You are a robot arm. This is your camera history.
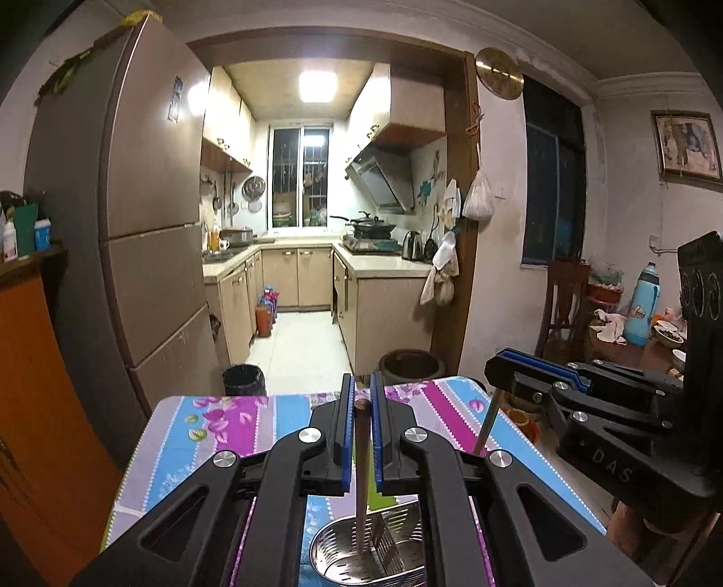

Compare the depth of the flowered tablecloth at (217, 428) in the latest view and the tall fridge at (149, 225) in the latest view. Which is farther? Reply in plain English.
Of the flowered tablecloth at (217, 428) in the latest view and the tall fridge at (149, 225) in the latest view, the one with the larger depth is the tall fridge.
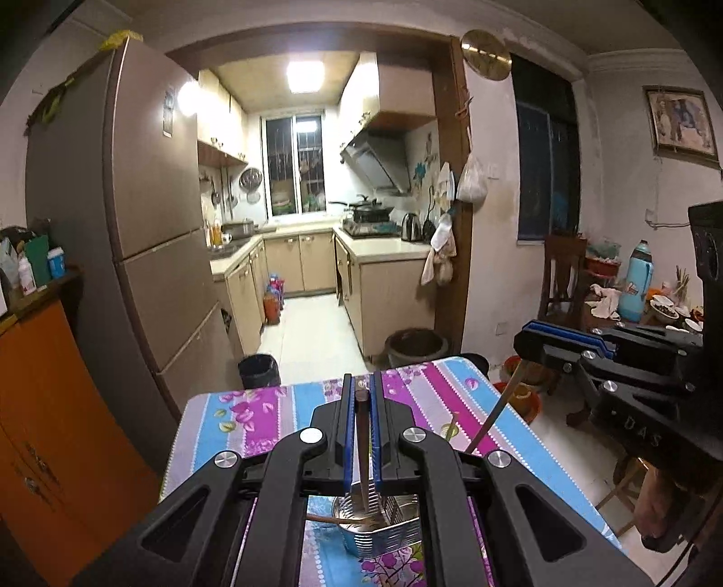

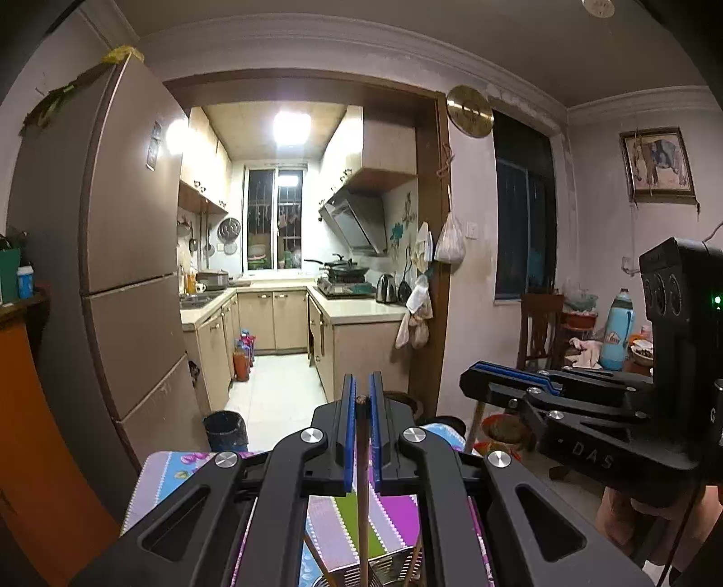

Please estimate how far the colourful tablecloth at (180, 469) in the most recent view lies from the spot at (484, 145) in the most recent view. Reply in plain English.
The spot at (484, 145) in the most recent view lies at a distance from the colourful tablecloth at (180, 469) in the most recent view of about 1.95 m.
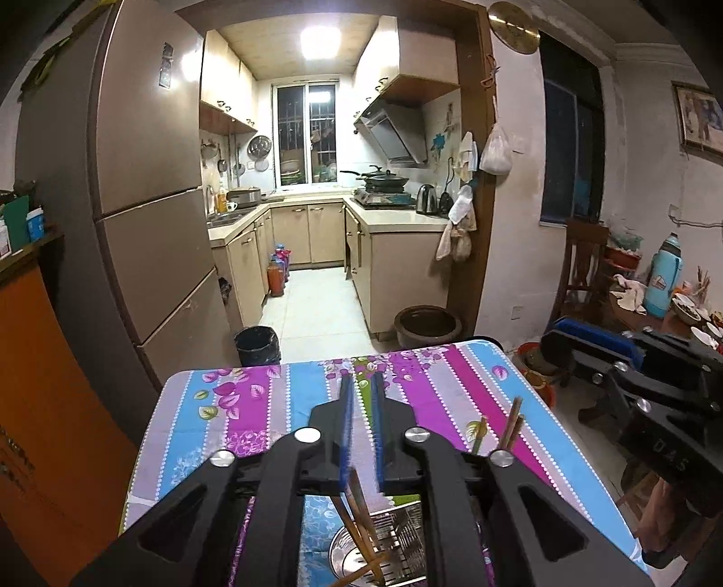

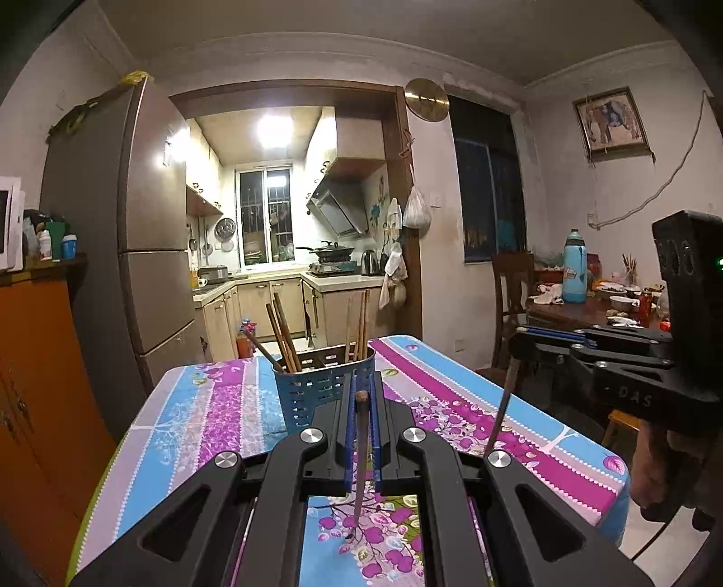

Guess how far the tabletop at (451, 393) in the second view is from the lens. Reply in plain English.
Relative to the camera, the tabletop at (451, 393) in the second view sits at a depth of 0.61 m.
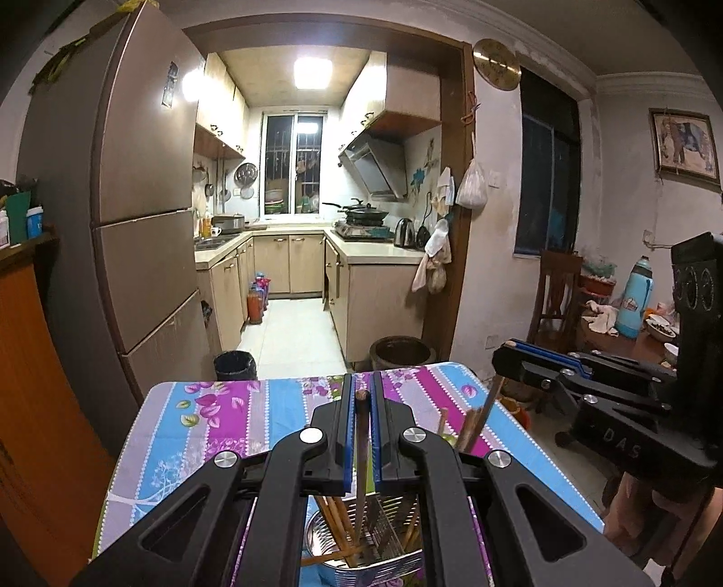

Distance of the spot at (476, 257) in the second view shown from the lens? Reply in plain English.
The spot at (476, 257) in the second view shown is at a depth of 1.42 m.
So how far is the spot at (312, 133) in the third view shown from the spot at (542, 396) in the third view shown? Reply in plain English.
The direct distance between the spot at (312, 133) in the third view shown and the spot at (542, 396) in the third view shown works out to 2.81 m.
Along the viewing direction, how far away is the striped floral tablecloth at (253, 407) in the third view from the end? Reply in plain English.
The estimated depth of the striped floral tablecloth at (253, 407) in the third view from the end from the camera is 0.46 m.
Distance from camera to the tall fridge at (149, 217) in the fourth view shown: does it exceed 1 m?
no
